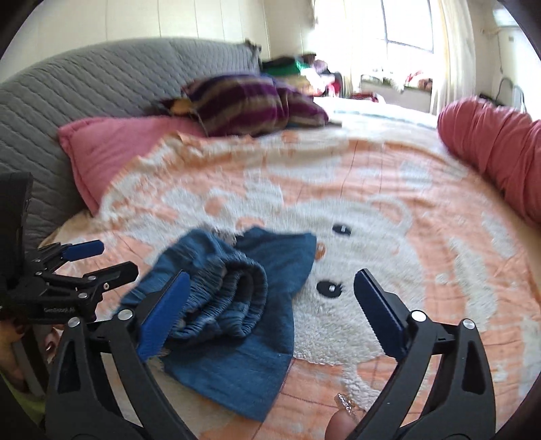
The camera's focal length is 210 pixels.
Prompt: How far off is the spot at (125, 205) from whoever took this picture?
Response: The range from the camera to the spot at (125, 205) is 41.6 cm.

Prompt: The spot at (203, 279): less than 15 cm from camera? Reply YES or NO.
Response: NO.

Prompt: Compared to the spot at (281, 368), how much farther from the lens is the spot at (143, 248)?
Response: Relative to the spot at (281, 368), the spot at (143, 248) is further back by 17.1 cm.

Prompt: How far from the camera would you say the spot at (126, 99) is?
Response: From the viewpoint of this photo, the spot at (126, 99) is 55.9 cm away.

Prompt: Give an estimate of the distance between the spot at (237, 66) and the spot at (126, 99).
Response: From the spot at (237, 66) to the spot at (126, 99) it is 96.5 cm.

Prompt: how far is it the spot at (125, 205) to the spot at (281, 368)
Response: In the real scene, the spot at (125, 205) and the spot at (281, 368) are separated by 47.6 cm, point to point.

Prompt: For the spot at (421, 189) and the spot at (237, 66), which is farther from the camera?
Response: Ranking the spot at (421, 189) and the spot at (237, 66) by depth, the farther comes out as the spot at (237, 66).

